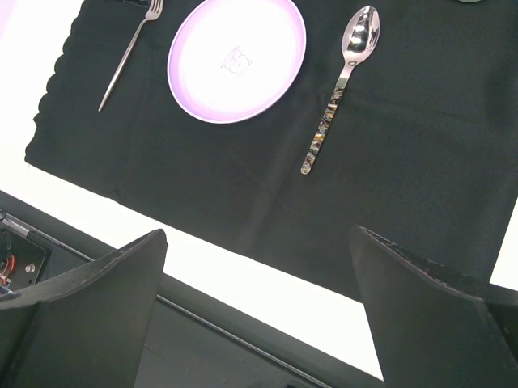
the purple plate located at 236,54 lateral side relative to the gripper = left
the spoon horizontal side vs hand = right
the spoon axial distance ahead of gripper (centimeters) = 31
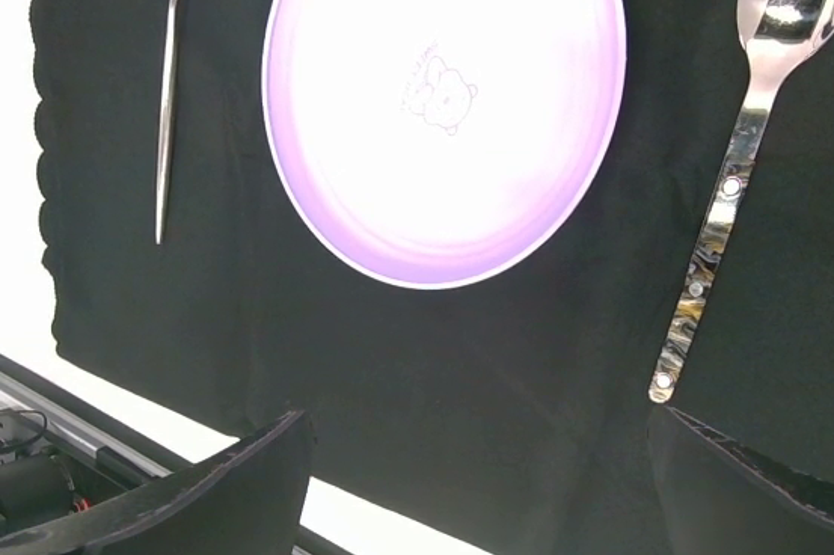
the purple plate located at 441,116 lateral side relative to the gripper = left
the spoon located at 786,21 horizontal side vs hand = right
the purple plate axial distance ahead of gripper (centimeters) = 22
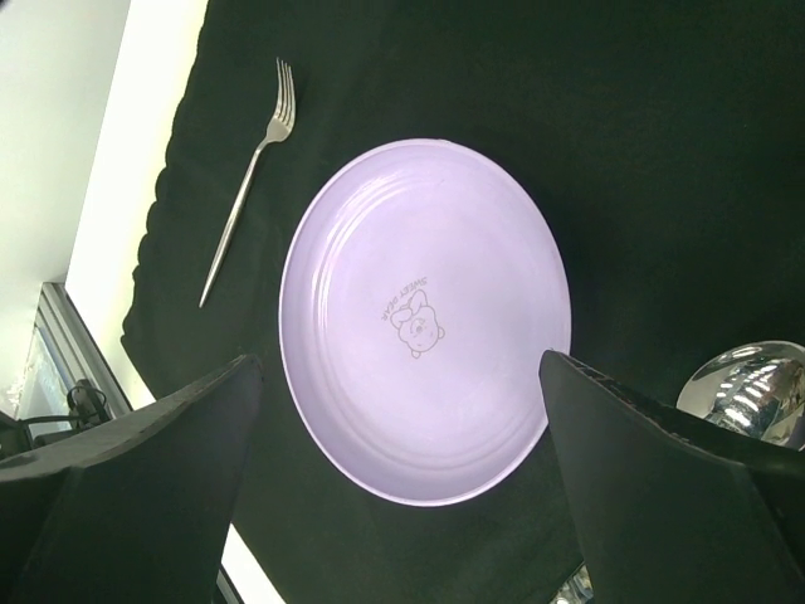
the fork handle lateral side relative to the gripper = left
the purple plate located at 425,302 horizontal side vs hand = right
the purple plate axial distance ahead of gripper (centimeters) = 10
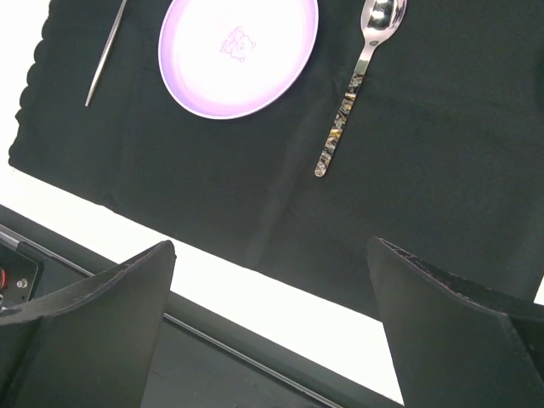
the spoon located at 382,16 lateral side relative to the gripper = right
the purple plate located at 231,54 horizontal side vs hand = left
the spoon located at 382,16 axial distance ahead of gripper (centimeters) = 28
